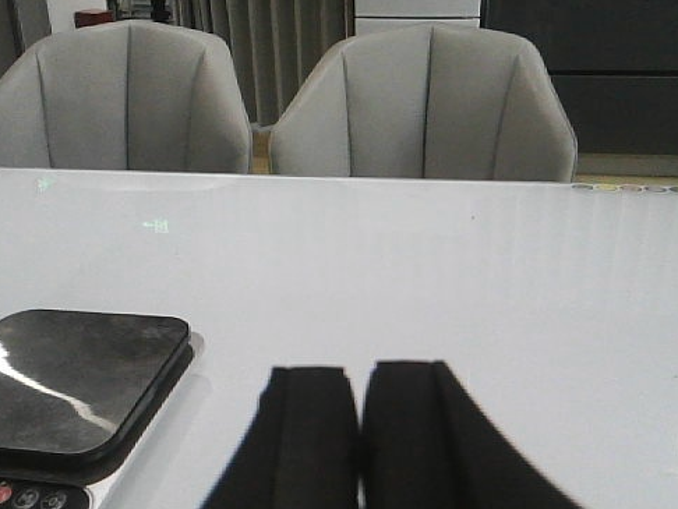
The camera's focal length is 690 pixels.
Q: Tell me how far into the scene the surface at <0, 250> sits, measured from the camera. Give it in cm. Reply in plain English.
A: I'd estimate 69.6 centimetres.
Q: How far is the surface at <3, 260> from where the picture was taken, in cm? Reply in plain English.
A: Around 67.4 centimetres.
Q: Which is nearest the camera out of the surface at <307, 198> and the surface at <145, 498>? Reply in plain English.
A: The nearer one is the surface at <145, 498>.
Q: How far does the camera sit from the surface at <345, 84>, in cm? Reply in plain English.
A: Close to 113.9 centimetres.
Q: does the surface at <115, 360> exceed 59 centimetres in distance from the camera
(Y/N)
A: N
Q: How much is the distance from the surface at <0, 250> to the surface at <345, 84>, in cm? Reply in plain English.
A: 63.0 centimetres
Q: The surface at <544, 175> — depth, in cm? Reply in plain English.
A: Close to 100.8 centimetres.
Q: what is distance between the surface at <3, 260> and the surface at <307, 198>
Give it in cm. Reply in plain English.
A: Approximately 33.1 centimetres.
